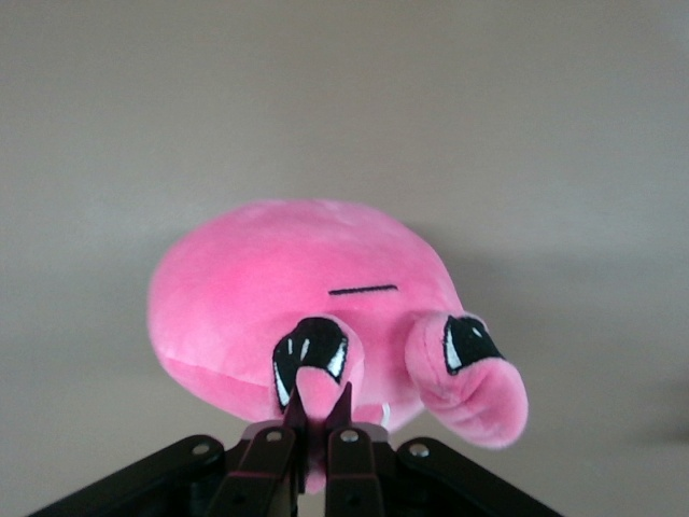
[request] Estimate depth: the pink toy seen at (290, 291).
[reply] ~19.6 cm
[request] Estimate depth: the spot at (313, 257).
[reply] ~20.5 cm
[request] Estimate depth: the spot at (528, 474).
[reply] ~42.6 cm
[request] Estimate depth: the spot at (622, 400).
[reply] ~42.4 cm
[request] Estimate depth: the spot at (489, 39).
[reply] ~40.7 cm
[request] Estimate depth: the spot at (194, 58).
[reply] ~40.4 cm
